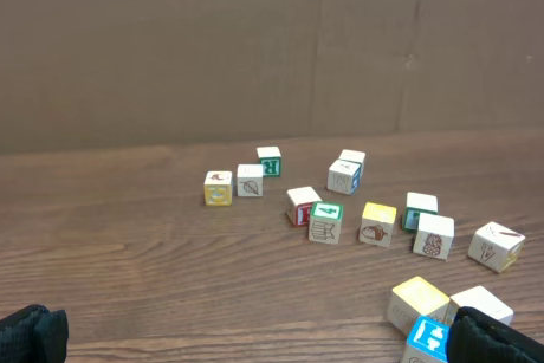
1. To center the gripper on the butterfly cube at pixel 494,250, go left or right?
right
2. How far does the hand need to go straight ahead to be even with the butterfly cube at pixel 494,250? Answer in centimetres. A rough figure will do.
about 21cm
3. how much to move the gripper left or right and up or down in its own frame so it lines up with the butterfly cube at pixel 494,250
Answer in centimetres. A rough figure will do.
22cm right, 12cm down
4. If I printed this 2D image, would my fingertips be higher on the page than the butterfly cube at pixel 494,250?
no
